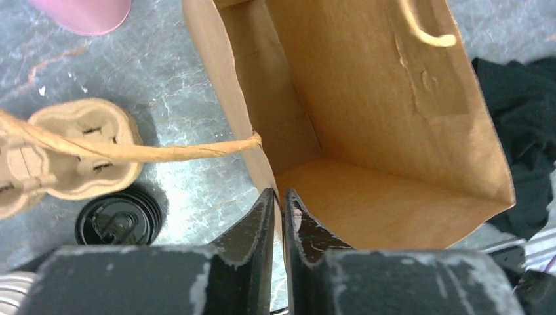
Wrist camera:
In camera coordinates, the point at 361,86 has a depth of 9.3 in.
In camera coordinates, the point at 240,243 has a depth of 3.1 in.
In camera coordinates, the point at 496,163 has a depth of 5.9 in.
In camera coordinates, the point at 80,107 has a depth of 12.0 in.
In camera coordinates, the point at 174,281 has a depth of 1.2 in.
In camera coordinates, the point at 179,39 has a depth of 15.3 in.
